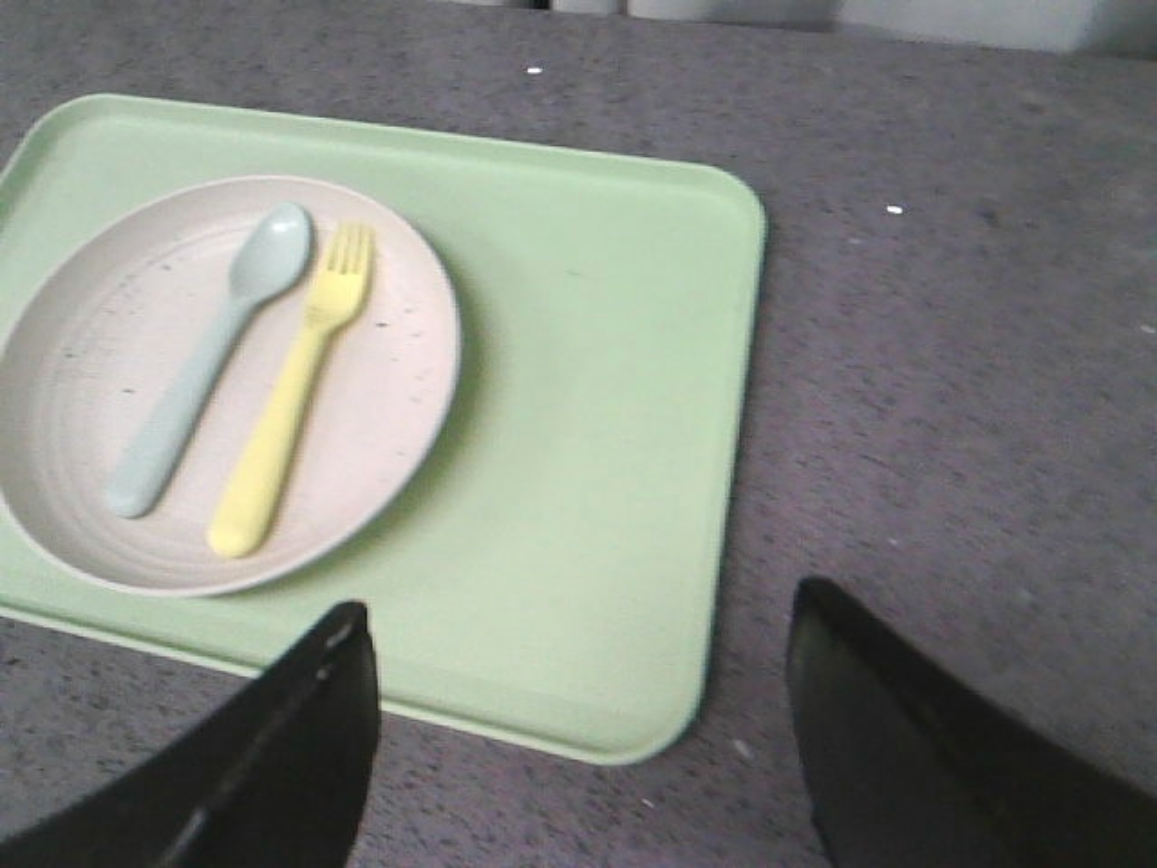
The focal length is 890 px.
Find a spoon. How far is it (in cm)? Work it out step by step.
Pixel: (272, 261)
Opposite edges: (113, 510), (303, 210)
Size in pixels = √((303 − 113)² + (510 − 210)²) = 355 px
Actual size ≈ 15.7 cm
Distance = focal length × actual size ÷ size in pixels = 890 × 15.7 ÷ 355 = 39.4 cm
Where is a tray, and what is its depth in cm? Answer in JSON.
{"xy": [536, 577], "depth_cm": 34.5}
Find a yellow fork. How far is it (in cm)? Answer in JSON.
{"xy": [338, 288], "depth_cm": 41.0}
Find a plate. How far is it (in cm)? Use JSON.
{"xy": [94, 351], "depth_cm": 40.8}
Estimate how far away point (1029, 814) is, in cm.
6.5
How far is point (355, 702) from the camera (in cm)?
10.1
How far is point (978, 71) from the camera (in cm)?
45.8
